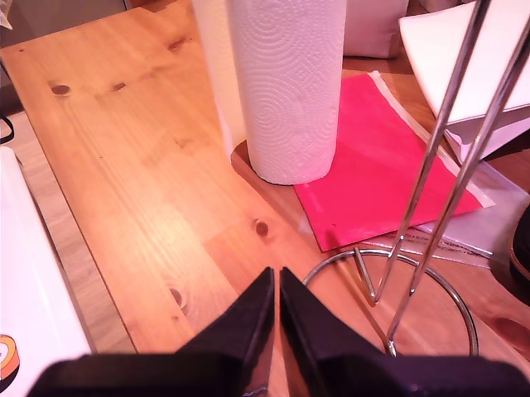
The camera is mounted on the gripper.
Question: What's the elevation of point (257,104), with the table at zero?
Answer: Approx. 9.6 centimetres.

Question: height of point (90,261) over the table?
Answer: Approx. 0.0 centimetres.

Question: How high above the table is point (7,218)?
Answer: Approx. 0.0 centimetres.

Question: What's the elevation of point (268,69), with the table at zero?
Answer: Approx. 13.1 centimetres.

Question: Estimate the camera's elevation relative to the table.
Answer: Approx. 28.3 centimetres.

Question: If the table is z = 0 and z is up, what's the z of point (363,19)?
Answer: Approx. 5.8 centimetres.

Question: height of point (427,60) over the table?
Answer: Approx. 6.1 centimetres.

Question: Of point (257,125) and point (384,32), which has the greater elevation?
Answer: Point (257,125).

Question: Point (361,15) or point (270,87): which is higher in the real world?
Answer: Point (270,87).

